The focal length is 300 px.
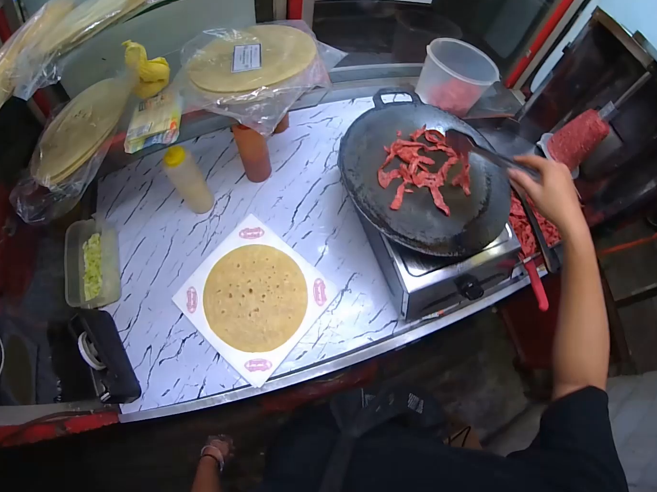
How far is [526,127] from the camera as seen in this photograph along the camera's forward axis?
0.88 m

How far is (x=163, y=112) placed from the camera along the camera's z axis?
361 mm

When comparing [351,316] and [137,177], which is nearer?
[351,316]

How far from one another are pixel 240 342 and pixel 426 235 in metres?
0.39

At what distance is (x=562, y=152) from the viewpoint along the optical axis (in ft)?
1.64

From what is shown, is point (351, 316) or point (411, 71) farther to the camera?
point (411, 71)

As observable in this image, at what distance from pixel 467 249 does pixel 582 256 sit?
0.20m

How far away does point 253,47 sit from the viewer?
41.6 cm

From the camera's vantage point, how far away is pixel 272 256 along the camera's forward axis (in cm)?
58.1

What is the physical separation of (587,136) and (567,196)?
30.7cm

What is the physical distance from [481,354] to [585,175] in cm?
128.9

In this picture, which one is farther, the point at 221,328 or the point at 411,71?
the point at 411,71

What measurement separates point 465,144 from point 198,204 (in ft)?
1.72

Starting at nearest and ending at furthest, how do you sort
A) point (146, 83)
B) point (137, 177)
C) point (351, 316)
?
point (146, 83) < point (351, 316) < point (137, 177)

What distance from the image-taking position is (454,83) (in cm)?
69.9

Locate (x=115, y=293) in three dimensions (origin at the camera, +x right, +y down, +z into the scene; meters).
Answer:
(-0.491, 0.101, 0.538)

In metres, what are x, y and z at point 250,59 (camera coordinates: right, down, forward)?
(-0.138, -0.306, 0.406)

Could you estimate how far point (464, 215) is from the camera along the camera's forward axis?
18.83 inches

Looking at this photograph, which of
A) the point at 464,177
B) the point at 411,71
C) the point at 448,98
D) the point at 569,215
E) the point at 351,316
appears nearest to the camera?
the point at 569,215

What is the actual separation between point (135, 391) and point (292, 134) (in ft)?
2.29

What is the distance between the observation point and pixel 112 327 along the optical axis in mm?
504

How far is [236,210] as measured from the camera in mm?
620

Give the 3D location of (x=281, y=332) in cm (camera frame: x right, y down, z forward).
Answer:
(-9.2, 16.2, 53.4)
